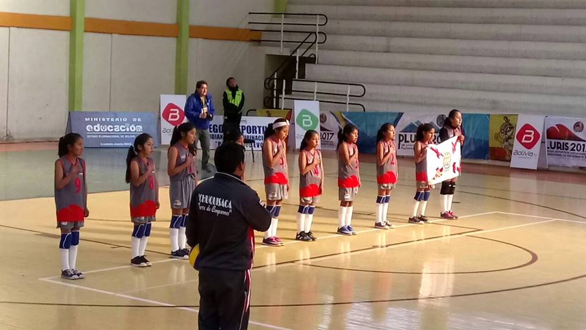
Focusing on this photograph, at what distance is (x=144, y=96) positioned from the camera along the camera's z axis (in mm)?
27797

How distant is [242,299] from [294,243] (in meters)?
6.16

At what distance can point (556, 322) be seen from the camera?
830cm

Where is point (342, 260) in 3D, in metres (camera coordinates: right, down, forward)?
(0.58, 1.13, 10.96)

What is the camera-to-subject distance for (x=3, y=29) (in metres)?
23.9

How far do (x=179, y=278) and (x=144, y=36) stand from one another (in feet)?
62.3

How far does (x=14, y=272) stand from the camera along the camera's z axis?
9.55 metres

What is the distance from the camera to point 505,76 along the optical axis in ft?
85.5

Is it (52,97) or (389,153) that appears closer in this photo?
(389,153)

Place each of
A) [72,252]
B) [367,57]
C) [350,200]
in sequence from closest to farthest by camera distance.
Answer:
1. [72,252]
2. [350,200]
3. [367,57]

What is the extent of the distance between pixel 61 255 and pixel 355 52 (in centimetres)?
2056

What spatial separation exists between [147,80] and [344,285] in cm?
1933

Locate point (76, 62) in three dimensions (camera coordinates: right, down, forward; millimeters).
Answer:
(-6010, -2840, 25578)

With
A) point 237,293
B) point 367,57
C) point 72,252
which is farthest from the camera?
point 367,57

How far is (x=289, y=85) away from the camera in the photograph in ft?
101

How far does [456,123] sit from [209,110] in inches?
233

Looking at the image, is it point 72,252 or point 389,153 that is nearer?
point 72,252

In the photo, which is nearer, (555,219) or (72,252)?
(72,252)

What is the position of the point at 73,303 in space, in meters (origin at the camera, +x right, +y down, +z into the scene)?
(-1.98, 1.25, 8.33)

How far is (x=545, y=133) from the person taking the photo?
2233 cm

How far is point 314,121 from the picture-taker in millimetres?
25266

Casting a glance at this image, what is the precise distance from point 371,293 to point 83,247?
3.81 m

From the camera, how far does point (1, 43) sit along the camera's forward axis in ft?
78.4
